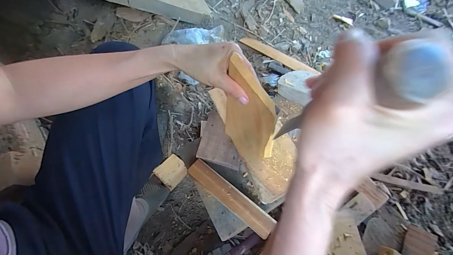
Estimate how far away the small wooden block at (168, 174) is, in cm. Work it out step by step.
Edges: (161, 181), (182, 160)
Actual size ≈ 8.8 cm
Apparent size = sqrt((182 - 161)^2 + (181 - 160)^2) = 30 px
Focal length ≈ 220 px
Depth = focal length * actual size / apparent size = 220 * 8.8 / 30 = 64.5 cm
